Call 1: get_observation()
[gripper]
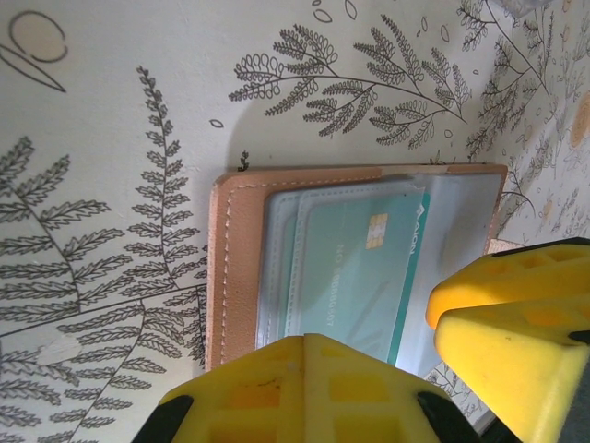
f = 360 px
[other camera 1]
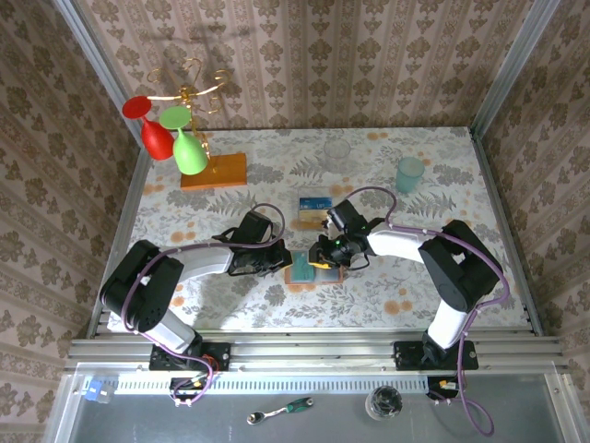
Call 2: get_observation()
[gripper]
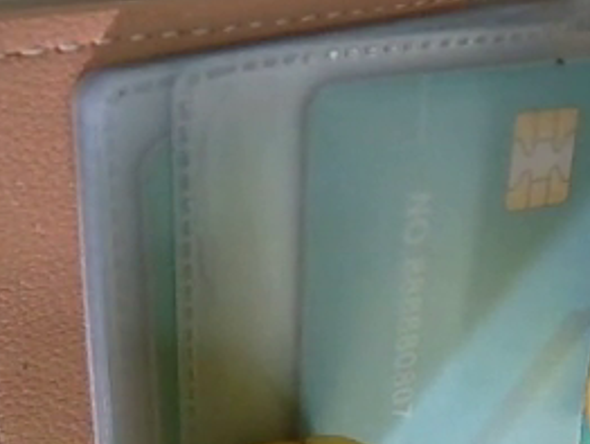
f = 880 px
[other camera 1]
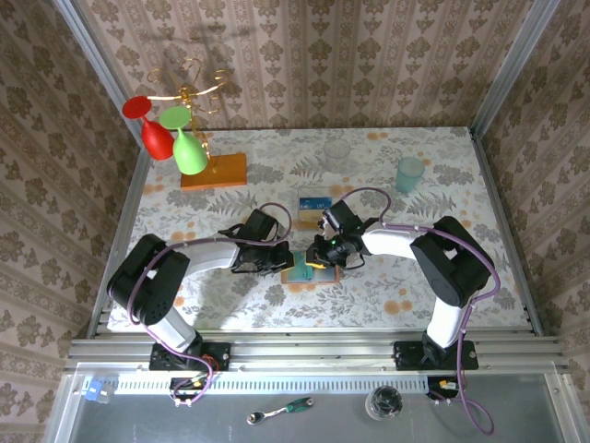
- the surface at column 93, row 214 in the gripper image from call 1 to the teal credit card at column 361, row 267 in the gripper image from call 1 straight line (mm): 80
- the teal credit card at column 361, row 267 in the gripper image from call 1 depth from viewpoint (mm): 118
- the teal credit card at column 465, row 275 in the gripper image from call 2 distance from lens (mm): 96
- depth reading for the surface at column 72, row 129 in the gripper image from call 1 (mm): 63
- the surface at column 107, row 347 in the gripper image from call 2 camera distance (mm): 79
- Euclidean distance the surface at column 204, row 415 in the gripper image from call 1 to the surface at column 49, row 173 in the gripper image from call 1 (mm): 50
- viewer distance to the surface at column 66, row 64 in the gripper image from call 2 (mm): 70
